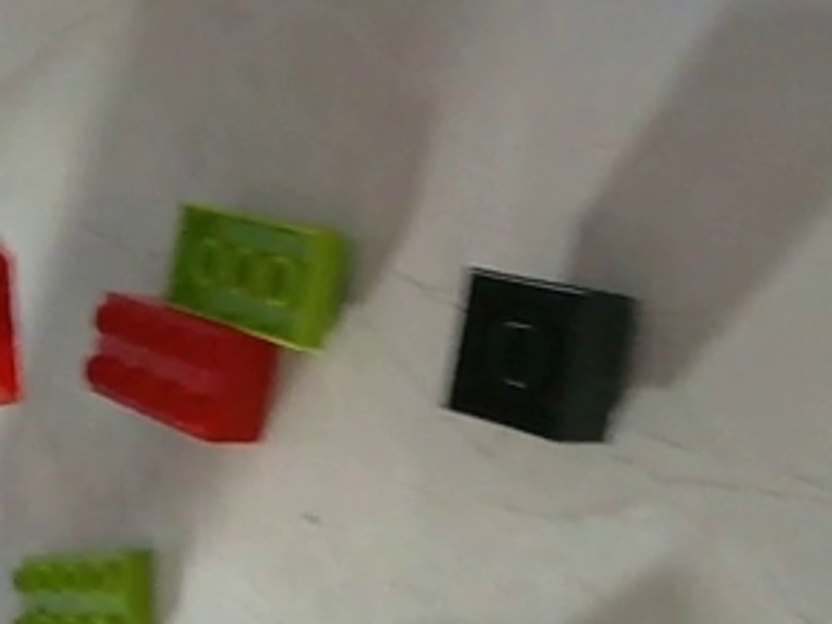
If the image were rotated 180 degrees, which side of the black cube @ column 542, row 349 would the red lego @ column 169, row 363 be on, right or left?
Right
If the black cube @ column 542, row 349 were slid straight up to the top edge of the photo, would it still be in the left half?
No
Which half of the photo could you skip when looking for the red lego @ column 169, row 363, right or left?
Right
